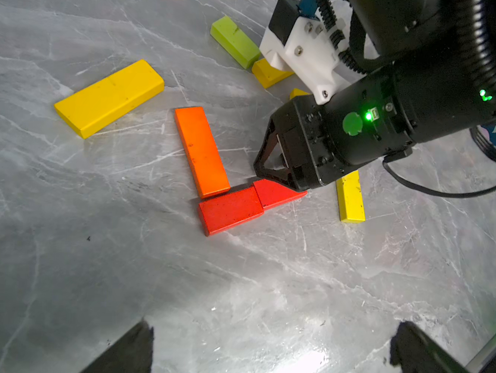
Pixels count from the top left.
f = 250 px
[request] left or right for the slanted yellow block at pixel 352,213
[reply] In this image, the slanted yellow block at pixel 352,213 sits on the gripper's right.
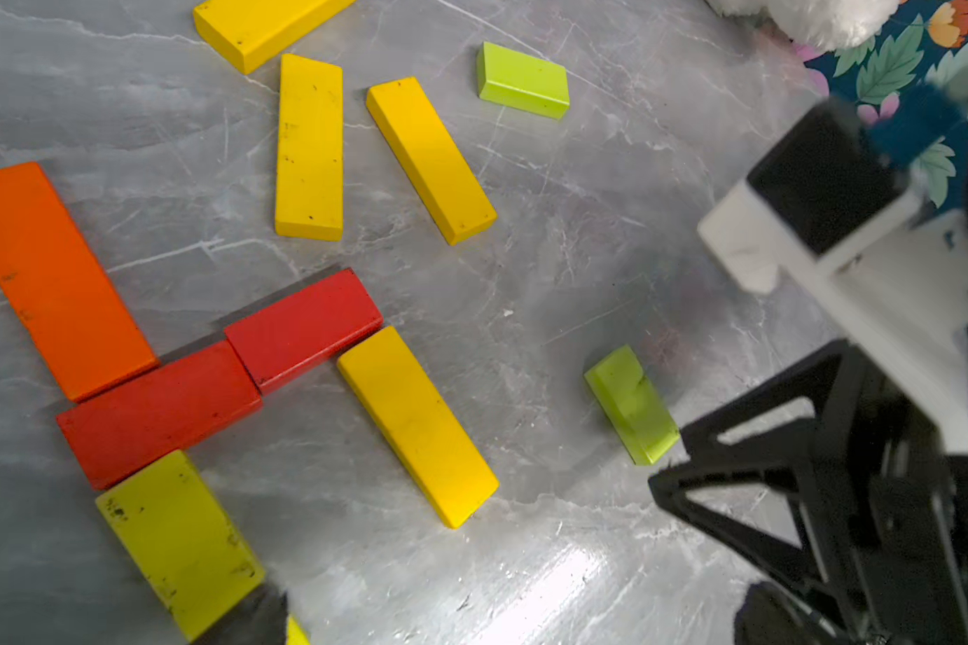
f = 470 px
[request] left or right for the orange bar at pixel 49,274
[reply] In this image, the orange bar at pixel 49,274 sits on the gripper's left.
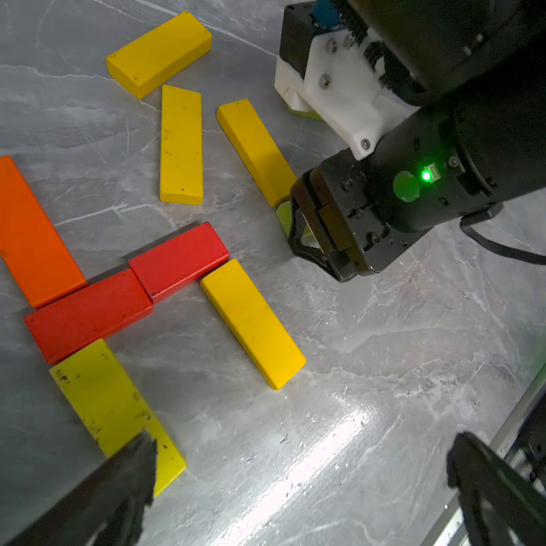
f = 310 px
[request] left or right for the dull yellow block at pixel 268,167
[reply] In this image, the dull yellow block at pixel 268,167 sits on the gripper's left.
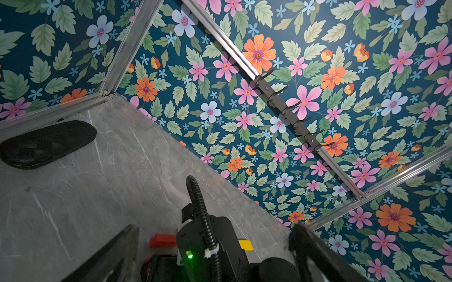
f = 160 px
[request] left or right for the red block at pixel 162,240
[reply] In this image, the red block at pixel 162,240 sits on the gripper's left.
